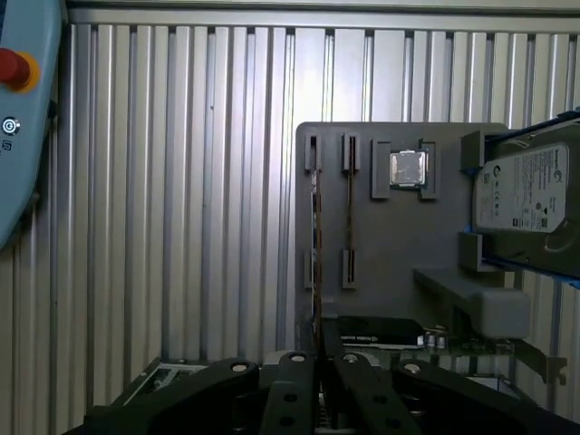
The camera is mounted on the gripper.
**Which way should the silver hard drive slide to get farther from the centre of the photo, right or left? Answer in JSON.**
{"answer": "right"}

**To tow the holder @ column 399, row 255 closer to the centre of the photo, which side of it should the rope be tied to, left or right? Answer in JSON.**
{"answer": "left"}

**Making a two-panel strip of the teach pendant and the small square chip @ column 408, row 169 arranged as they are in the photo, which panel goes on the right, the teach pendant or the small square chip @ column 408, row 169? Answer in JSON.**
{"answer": "the small square chip"}

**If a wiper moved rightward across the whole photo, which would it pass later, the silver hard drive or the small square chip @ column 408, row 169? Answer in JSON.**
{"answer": "the silver hard drive"}

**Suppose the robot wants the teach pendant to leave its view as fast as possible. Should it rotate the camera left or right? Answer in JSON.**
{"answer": "right"}

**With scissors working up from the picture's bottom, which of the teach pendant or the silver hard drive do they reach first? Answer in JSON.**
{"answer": "the silver hard drive"}

